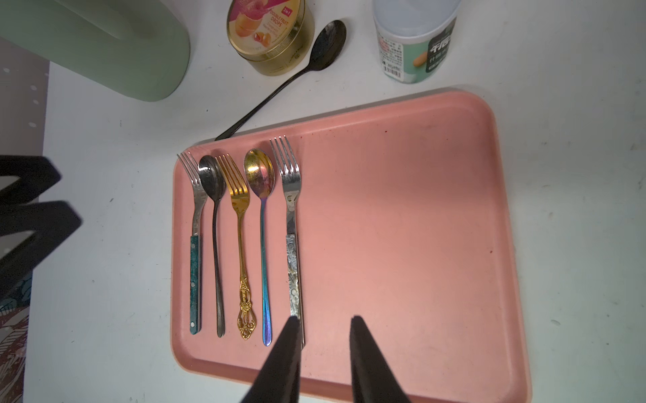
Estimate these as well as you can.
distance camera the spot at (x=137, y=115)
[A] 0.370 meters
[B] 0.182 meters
[A] 0.370 meters
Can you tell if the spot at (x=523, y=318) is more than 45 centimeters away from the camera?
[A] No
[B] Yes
[A] No
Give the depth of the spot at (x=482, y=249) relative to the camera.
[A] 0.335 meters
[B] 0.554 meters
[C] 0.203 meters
[C] 0.203 meters
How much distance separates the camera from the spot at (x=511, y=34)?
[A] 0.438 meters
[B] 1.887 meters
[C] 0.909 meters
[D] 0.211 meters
[D] 0.211 meters
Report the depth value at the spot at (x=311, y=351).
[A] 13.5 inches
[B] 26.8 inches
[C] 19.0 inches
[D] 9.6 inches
[D] 9.6 inches
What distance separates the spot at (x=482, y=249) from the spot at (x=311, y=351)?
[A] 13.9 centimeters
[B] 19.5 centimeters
[B] 19.5 centimeters
